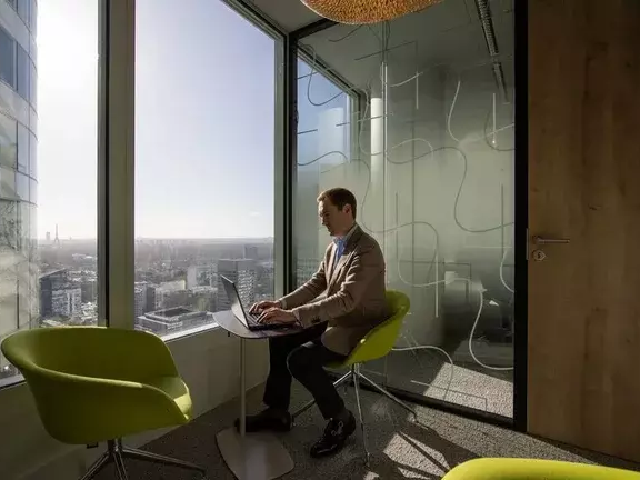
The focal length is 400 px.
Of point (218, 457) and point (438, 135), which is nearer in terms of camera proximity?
point (218, 457)

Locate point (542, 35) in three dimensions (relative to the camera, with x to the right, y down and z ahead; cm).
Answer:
(121, -111, 220)

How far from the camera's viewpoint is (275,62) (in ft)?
10.7

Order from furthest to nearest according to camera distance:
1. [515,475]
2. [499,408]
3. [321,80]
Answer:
[321,80]
[499,408]
[515,475]

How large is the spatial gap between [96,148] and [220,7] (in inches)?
56.1

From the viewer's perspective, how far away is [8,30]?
5.68 ft

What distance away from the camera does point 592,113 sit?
209 cm

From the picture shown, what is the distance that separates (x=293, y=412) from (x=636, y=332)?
189 cm

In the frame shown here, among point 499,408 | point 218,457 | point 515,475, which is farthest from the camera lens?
point 499,408

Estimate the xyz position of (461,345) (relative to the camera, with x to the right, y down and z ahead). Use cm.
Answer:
(91, 68, 260)

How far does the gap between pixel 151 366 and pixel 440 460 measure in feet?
4.88

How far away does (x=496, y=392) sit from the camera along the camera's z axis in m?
2.49

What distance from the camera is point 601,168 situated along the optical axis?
207cm

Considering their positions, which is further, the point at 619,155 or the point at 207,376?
the point at 207,376

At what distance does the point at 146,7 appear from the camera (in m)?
2.24

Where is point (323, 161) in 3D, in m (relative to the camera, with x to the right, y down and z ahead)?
(0.03, -0.62, 3.19)

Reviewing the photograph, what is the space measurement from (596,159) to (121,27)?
2545 millimetres

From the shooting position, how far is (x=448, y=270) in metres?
2.63

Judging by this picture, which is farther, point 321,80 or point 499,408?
point 321,80

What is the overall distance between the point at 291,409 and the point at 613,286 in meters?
1.94

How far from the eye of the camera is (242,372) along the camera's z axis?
1969mm

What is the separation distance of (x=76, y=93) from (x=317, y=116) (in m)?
1.74

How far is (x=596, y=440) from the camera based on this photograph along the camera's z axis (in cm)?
213
